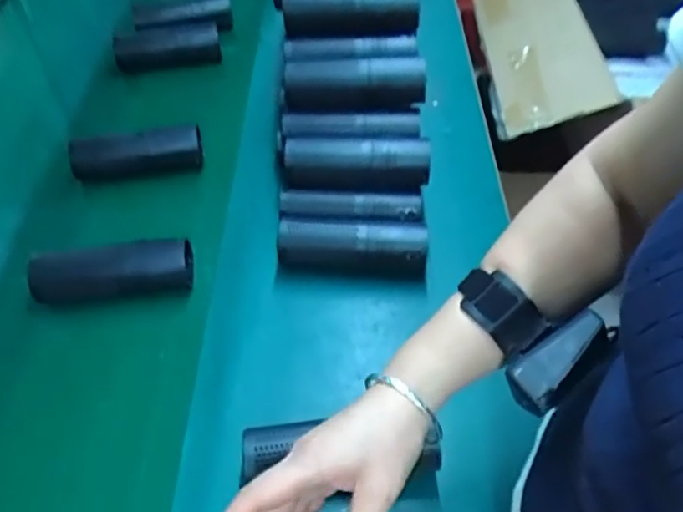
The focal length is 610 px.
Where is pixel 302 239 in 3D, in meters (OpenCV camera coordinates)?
(-0.043, -0.018, 0.666)

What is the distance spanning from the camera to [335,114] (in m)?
0.702

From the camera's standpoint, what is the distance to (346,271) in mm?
681

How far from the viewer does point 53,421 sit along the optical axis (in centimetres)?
59.8

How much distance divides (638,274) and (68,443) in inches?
22.10

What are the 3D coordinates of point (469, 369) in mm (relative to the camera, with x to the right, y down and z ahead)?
(82, 73, 388)

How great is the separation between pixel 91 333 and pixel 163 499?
184 mm

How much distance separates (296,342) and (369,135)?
25.2cm

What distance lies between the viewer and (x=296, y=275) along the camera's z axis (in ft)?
2.236

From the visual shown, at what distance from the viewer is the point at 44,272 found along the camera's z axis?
0.641 meters

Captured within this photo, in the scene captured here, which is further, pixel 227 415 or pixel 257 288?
pixel 257 288

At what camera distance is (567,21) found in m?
1.369

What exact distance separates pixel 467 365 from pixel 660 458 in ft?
0.590

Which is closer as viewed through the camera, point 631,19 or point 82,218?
point 82,218

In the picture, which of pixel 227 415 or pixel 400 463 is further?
pixel 227 415

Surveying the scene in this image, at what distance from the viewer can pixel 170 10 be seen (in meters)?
1.087

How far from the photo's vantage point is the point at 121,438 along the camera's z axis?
0.614 m

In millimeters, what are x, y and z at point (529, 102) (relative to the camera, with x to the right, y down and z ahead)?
(368, -301, 1172)

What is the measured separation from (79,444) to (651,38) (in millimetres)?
1342

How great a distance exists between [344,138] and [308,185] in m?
0.069

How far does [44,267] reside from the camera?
25.34 inches

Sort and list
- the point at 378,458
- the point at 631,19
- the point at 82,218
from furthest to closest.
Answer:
the point at 631,19
the point at 82,218
the point at 378,458

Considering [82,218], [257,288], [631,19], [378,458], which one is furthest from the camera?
[631,19]
